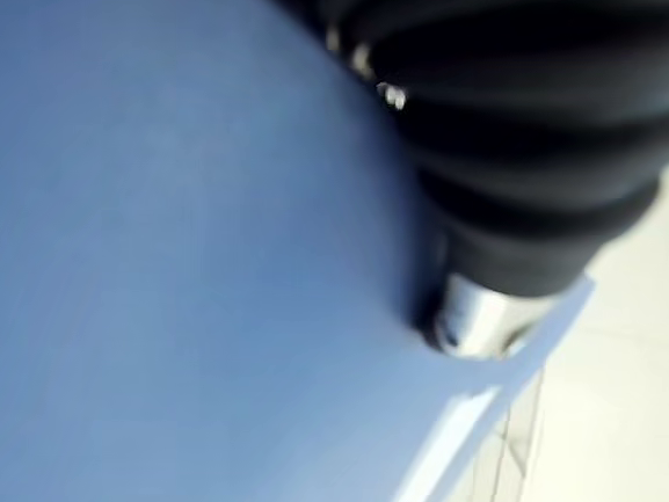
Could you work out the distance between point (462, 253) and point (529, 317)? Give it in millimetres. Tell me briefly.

Going straight from point (462, 253) to point (529, 317) covers 18 mm.

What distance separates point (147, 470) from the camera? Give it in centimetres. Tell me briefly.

From the viewpoint of this photo, point (147, 470) is 5.5 cm away.

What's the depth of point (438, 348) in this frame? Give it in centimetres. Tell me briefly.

Point (438, 348) is at a depth of 8.3 cm.

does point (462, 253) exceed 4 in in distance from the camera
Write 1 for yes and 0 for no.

0

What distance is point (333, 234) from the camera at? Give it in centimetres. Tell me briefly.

From the viewpoint of this photo, point (333, 234) is 6.2 cm away.

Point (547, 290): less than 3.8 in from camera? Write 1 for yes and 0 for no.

1

